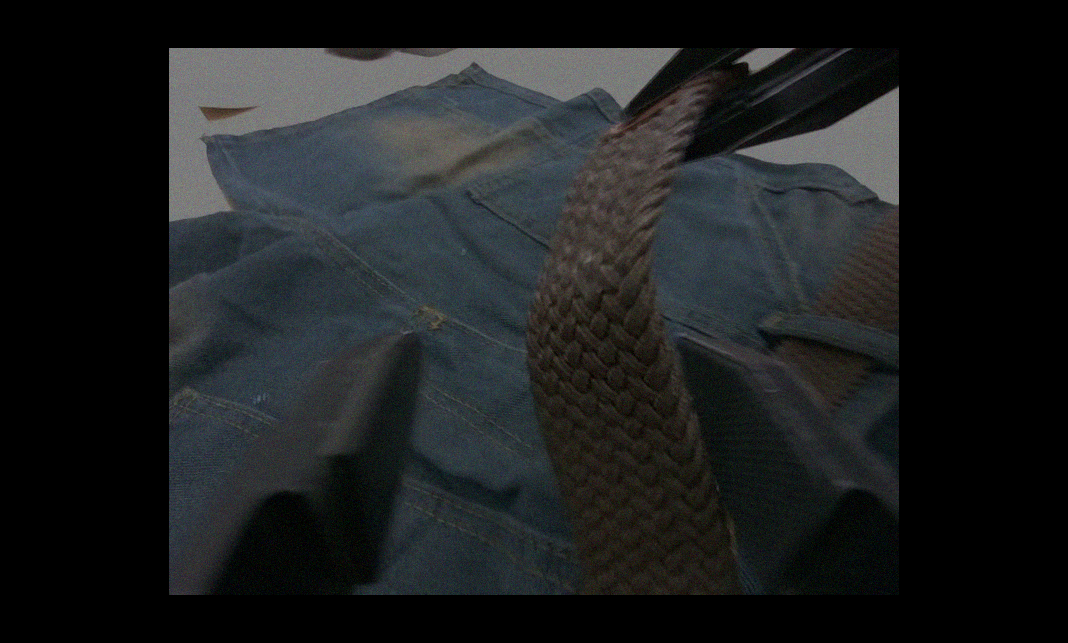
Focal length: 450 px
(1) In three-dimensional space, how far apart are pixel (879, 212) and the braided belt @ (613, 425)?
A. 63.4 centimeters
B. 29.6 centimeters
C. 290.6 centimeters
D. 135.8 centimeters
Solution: B
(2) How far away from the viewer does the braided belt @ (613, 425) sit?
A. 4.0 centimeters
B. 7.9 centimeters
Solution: B
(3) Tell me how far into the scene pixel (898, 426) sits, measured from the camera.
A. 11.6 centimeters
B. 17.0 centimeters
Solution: B
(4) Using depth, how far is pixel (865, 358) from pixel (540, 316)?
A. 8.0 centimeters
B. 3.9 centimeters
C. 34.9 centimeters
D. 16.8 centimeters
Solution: D
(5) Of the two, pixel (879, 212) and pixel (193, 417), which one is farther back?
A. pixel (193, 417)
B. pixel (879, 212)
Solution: B
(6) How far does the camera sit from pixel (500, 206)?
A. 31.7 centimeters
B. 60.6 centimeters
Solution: A
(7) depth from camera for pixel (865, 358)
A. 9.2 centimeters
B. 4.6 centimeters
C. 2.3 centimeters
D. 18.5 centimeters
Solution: D
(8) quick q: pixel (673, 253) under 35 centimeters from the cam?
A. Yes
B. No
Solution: A
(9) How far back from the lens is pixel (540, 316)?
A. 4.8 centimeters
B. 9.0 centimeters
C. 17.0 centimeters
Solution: B
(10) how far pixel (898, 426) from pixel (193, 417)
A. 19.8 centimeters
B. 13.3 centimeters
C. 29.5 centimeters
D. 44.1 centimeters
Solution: C
